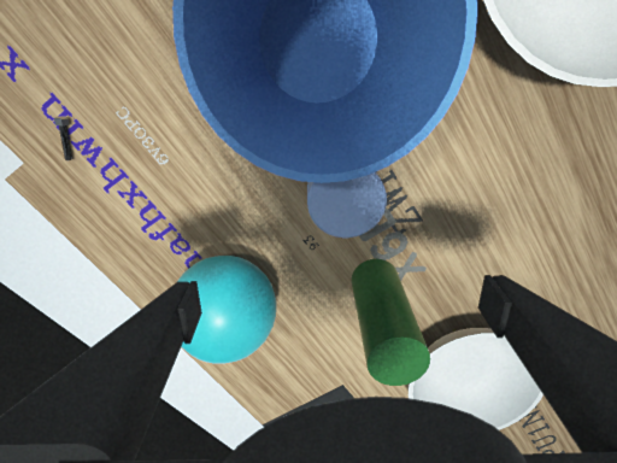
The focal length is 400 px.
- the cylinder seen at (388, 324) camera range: 7.4 in
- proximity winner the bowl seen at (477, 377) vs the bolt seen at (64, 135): the bolt
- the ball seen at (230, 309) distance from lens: 7.7 in
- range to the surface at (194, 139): 8.4 in
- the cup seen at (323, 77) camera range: 7.8 in
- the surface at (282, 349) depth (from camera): 10.8 in
